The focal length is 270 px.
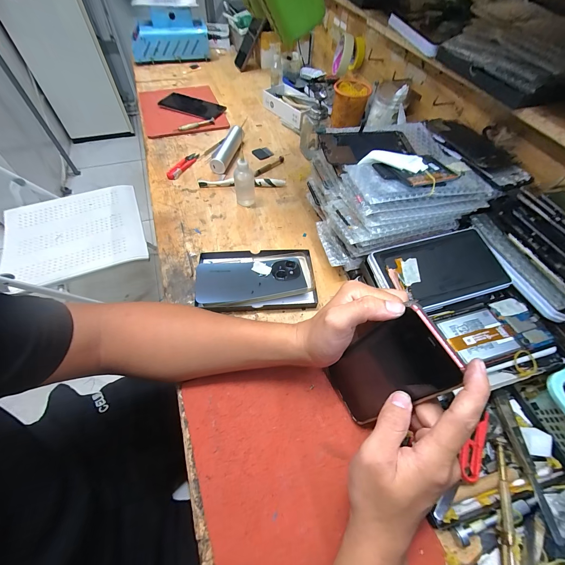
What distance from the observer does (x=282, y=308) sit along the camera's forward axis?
393 millimetres

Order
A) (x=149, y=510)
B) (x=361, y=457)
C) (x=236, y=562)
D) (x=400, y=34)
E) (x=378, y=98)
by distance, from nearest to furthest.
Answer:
(x=361, y=457)
(x=236, y=562)
(x=149, y=510)
(x=400, y=34)
(x=378, y=98)

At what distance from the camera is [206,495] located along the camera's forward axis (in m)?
0.269

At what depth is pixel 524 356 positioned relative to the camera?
12.60 inches

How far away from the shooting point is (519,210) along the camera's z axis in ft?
1.191

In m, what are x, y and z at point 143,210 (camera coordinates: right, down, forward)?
(-0.731, -0.379, 1.397)

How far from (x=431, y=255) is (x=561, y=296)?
15.8cm

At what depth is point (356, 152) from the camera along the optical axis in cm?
38.7

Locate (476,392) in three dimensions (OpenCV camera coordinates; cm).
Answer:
(14.1, 8.0, 19.3)

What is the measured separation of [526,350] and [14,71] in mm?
1998

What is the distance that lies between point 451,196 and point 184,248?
405 millimetres

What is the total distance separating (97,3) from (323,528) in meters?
2.412

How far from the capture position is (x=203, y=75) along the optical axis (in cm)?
80.4

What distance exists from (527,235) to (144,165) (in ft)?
5.942

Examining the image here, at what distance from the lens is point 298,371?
341 mm

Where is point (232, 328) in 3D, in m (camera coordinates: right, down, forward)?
(-0.056, 0.052, 0.298)

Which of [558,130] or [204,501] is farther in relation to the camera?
[558,130]

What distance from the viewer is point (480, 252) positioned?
38.5cm

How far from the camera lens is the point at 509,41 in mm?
336

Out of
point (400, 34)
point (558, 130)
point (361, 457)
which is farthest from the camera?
point (400, 34)

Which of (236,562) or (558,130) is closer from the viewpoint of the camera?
(236,562)

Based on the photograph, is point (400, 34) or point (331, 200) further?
point (400, 34)

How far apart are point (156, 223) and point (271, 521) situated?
17.99 inches
